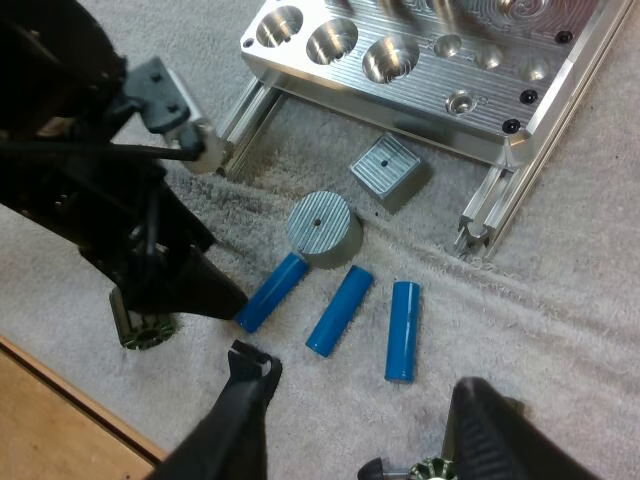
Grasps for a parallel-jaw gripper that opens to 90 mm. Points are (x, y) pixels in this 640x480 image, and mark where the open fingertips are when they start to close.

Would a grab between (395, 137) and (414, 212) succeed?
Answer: No

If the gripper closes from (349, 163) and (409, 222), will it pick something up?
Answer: Yes

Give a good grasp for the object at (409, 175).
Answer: [[354, 157], [431, 204]]

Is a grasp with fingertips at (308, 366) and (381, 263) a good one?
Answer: Yes

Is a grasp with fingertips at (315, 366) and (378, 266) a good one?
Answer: Yes

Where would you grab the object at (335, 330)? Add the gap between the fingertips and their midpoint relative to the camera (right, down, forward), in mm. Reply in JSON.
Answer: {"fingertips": [[321, 300], [365, 326]], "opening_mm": 39, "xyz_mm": [10, 44, 422]}

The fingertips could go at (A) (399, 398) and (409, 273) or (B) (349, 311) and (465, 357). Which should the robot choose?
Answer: A

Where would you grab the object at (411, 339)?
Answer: [[375, 332], [435, 334]]

